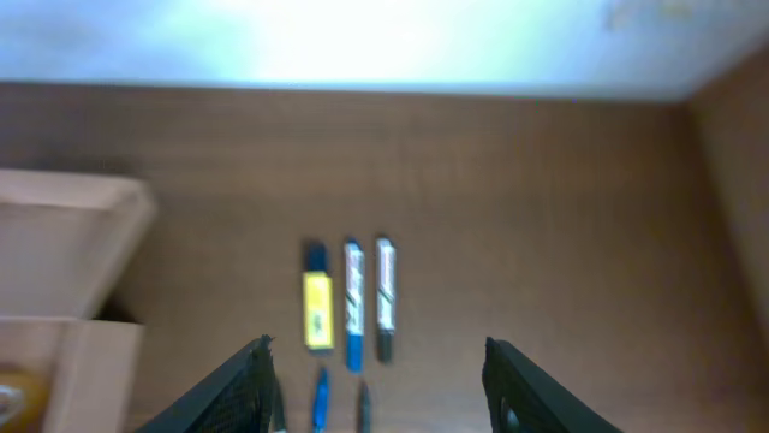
in-hand camera vertical offset from the gripper's centerline to the blue pen at pixel x=321, y=392: down: 10.3 inches
the blue pen at pixel x=321, y=392 left-right relation to gripper: left
forward reach from the jaw tips to the blue pen at pixel x=321, y=392: 8.5 inches
